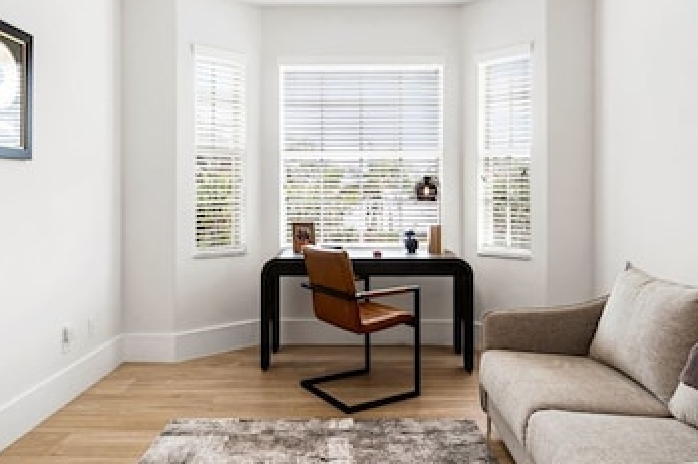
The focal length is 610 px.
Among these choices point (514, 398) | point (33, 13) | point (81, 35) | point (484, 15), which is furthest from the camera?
point (484, 15)

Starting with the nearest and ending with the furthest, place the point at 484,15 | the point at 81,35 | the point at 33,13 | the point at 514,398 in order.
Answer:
the point at 514,398 < the point at 33,13 < the point at 81,35 < the point at 484,15

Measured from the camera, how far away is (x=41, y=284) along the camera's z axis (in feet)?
10.6

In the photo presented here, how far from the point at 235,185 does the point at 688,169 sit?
10.2ft

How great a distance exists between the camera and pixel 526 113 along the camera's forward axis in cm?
439

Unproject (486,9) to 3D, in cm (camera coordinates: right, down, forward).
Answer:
(106, -172, 452)

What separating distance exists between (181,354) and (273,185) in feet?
4.73

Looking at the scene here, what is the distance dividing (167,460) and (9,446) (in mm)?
804

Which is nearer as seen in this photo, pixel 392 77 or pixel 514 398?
pixel 514 398

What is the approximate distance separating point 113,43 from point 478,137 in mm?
2743

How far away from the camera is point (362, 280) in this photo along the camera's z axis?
4536mm

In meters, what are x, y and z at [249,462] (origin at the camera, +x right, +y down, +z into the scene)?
(-0.43, 1.00, 2.75)

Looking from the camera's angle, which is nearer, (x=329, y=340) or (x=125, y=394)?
(x=125, y=394)

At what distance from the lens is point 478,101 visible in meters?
4.63

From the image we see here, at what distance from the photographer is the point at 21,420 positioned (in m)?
3.05

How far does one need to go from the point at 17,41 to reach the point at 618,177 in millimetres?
3416

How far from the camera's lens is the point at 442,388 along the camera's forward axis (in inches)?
148

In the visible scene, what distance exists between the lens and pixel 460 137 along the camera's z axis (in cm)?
478

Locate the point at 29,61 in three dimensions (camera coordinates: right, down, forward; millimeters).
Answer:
(-1584, -853, 2966)

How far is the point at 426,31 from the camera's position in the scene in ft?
15.4

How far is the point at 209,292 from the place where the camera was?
4556 mm

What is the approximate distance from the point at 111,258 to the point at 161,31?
5.33 feet

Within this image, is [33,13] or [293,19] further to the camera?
[293,19]
